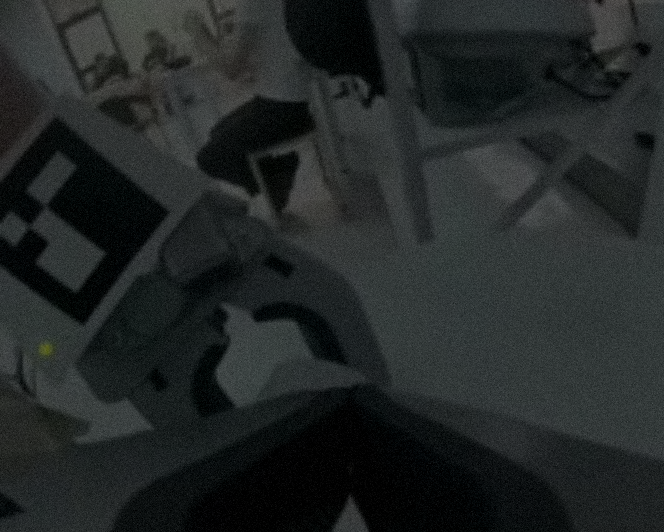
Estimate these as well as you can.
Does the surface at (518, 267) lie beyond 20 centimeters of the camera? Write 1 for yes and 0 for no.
1
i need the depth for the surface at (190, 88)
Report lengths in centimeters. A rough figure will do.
I'd say 168 centimeters.
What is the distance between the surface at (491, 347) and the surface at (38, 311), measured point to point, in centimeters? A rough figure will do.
Estimated: 26 centimeters.
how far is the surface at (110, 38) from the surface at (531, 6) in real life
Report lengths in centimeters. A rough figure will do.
Approximately 492 centimeters.
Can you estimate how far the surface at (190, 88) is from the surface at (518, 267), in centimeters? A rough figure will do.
Just about 186 centimeters.
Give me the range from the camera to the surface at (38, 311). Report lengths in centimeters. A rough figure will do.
11 centimeters or so.
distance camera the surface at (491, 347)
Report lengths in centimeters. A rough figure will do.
The depth is 25 centimeters.
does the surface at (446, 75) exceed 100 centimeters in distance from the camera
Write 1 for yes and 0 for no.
0
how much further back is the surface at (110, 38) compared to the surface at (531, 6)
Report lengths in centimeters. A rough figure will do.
I'd say 317 centimeters.
